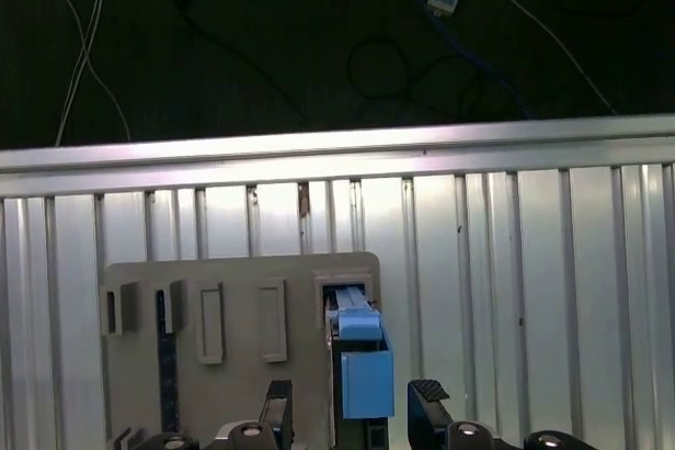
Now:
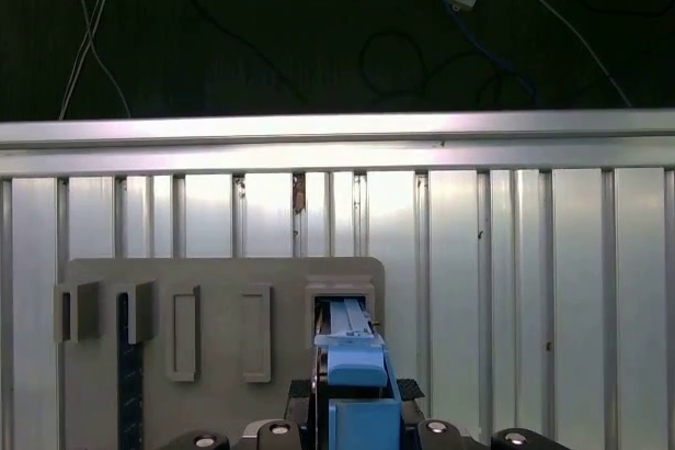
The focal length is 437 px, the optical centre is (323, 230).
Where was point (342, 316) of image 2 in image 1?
[346, 299]
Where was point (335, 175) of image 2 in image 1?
[334, 183]
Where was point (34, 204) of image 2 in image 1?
[74, 218]
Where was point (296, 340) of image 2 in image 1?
[307, 325]
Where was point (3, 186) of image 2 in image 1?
[47, 203]
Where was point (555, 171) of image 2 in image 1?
[520, 173]
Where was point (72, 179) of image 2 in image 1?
[107, 195]
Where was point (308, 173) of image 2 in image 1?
[311, 183]
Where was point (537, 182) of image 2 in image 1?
[505, 183]
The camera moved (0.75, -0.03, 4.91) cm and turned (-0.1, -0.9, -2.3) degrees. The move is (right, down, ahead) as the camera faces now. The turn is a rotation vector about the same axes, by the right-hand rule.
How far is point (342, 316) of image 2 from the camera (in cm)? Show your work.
Match in image 1: (346, 299)
Lens distortion: small
Corrected for the turn = (346, 299) rotated by (0.1, 0.9, 2.3) degrees = (350, 299)
Disparity in y = 299 − 316 = -17 px
Pixels from centre = 299 − 230 = 69 px
Depth = (focal length × move down − pixels from centre × move ahead) ÷ disparity = (437 × (-0.03) − 69 × 4.91) ÷ (-17) = (-13.11 − 338.79) ÷ (-17) = -351.9 ÷ (-17) = 20.7 cm
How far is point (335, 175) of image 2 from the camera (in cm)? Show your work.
Match in image 1: (334, 183)
Lens distortion: small
Corrected for the turn = (334, 183) rotated by (0.1, 0.9, 2.3) degrees = (343, 183)
Disparity in x = 343 − 335 = 8 px, too small to triangulate
Estimated depth ≈ 28.6 cm
